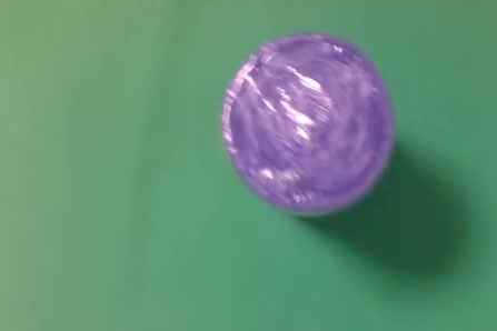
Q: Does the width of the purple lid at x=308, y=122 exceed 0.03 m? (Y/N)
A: Y
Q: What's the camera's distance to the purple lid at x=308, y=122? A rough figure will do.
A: about 10 in
